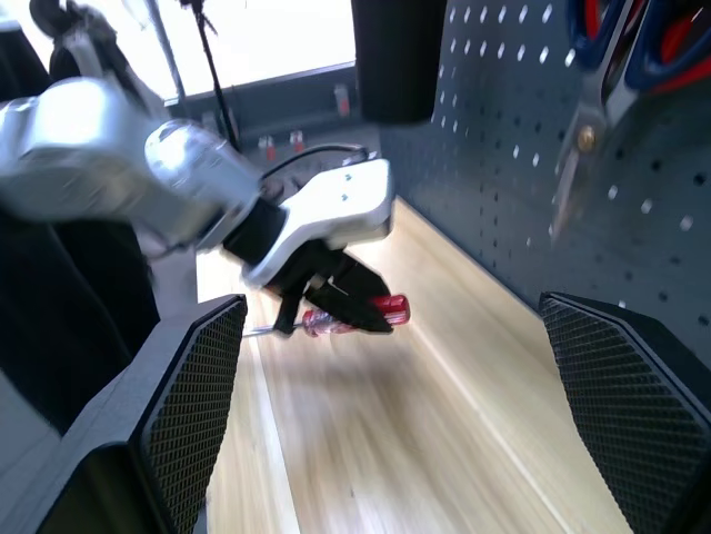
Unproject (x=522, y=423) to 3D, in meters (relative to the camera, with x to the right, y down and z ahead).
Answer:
(0.116, 0.103, 0.290)

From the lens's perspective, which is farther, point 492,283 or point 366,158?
point 492,283

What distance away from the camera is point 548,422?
0.943 feet

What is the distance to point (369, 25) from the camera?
0.301 metres

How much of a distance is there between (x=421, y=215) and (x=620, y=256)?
1.073 feet

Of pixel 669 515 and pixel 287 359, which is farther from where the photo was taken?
pixel 287 359

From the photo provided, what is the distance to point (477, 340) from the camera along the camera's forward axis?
364mm

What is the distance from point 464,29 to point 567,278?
21.8 centimetres

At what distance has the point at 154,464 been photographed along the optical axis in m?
0.061

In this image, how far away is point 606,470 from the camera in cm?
8.0

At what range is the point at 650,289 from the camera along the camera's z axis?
0.844ft

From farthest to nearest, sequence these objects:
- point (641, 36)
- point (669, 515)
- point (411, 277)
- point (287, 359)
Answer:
point (411, 277) → point (287, 359) → point (641, 36) → point (669, 515)

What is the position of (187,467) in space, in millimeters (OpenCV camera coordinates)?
(-26, 32, 70)

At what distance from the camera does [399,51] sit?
1.011 ft

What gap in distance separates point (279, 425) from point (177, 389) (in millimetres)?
272

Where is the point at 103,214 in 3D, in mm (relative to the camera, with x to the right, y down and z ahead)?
(-133, -30, 237)

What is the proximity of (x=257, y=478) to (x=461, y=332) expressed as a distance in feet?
0.655

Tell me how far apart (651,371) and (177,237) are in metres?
0.238

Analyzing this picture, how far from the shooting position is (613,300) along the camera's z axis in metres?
0.288

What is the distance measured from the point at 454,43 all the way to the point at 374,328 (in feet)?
0.846

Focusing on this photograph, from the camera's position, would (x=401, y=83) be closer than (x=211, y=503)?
No

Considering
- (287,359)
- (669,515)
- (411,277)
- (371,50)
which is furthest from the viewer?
(411,277)

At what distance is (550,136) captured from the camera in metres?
0.299
